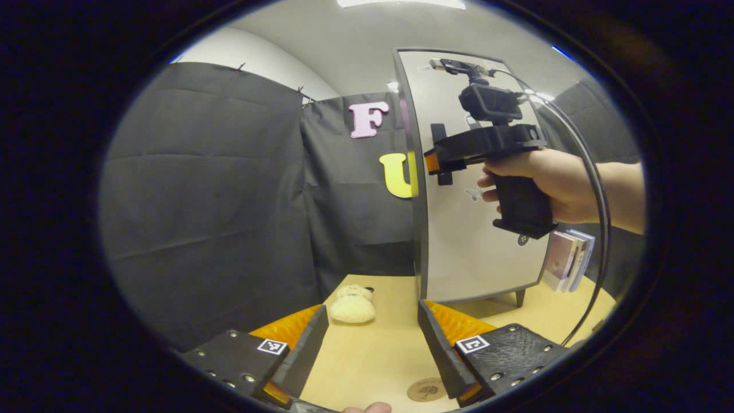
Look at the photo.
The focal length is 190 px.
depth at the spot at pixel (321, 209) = 109 cm
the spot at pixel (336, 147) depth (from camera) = 114 cm
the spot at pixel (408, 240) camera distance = 102 cm
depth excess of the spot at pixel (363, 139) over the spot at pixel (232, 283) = 52 cm
